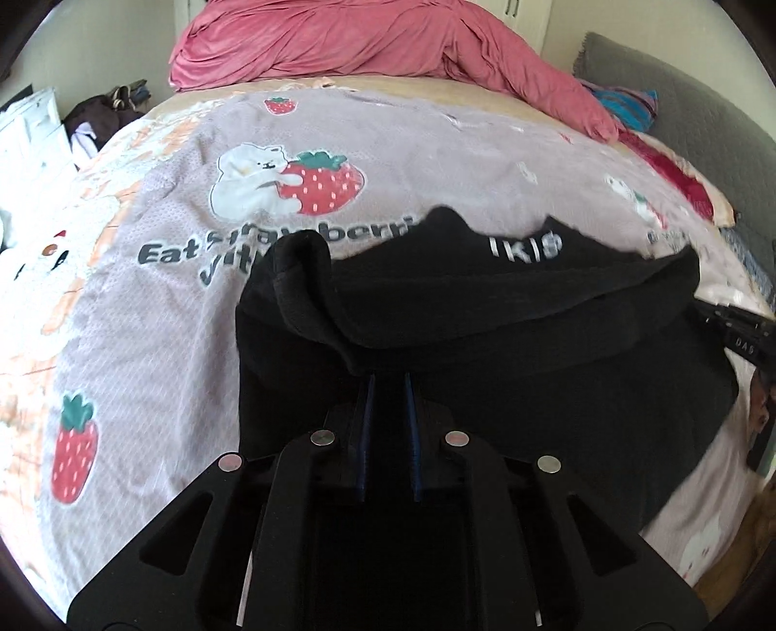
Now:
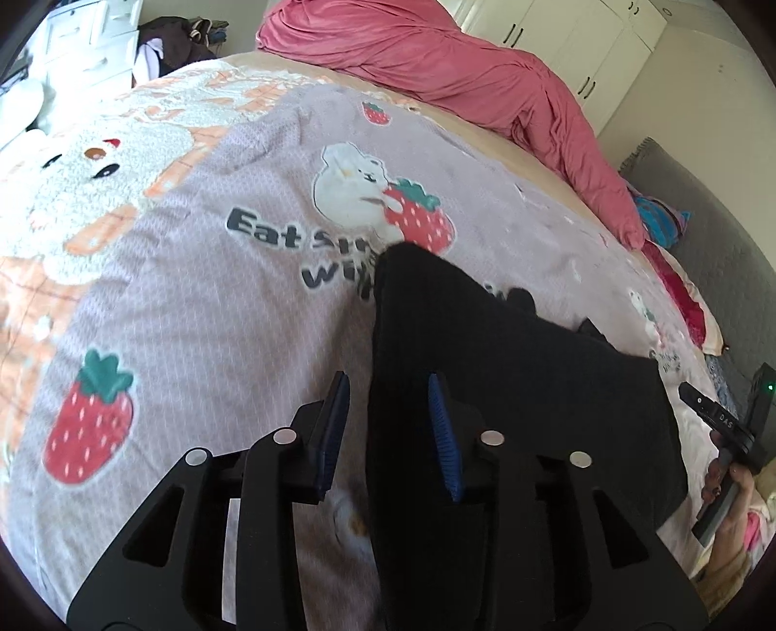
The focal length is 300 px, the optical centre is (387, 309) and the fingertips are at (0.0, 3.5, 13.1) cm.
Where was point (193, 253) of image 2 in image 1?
[117, 294]
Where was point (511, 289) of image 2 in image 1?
[433, 209]
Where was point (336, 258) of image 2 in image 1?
[222, 250]
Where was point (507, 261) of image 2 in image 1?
[433, 186]
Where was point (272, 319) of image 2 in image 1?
[177, 322]
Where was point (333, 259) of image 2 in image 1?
[219, 252]
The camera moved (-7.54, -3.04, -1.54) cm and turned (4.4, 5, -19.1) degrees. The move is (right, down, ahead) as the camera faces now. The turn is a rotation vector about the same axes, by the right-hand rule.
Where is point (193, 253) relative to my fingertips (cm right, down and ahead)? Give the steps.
In image 1: (117, 294)
Lens distortion: too large to triangulate
Estimated depth ≈ 15.2 cm
Right of the camera ≈ -11.8 cm
Down from the camera ≈ -3.4 cm
From the fingertips = (right, down, depth) - fingertips = (-11.8, -3.4, 15.2) - (0.0, 3.5, 13.1) = (-11.8, -6.9, 2.1) cm
Between the fingers? no
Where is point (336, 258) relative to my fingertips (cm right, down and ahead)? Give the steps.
In image 1: (222, 250)
Lens distortion: too large to triangulate
Estimated depth ≈ 18.8 cm
Right of the camera = (x - centre x) * depth / focal length = (336 - 387) * 18.8 / 300 = -3.2 cm
Down from the camera = (y - centre y) * depth / focal length = (258 - 309) * 18.8 / 300 = -3.2 cm
From the fingertips = (right, down, depth) - fingertips = (-3.2, -3.2, 18.8) - (0.0, 3.5, 13.1) = (-3.2, -6.7, 5.7) cm
Between the fingers? no
